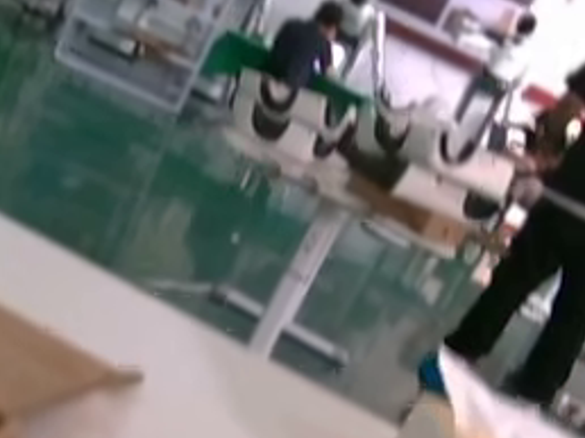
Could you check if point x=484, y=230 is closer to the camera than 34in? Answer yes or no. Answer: no
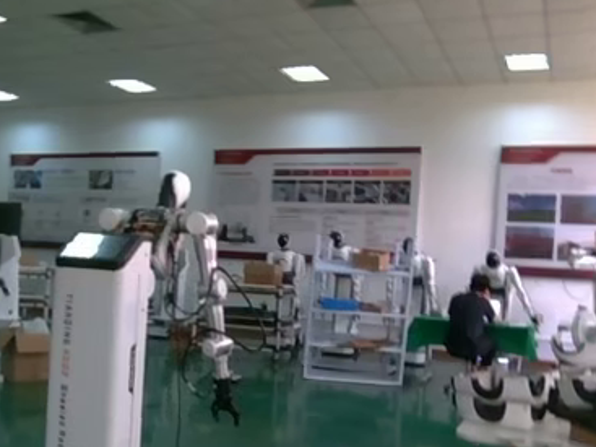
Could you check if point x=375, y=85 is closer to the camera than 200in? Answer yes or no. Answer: no
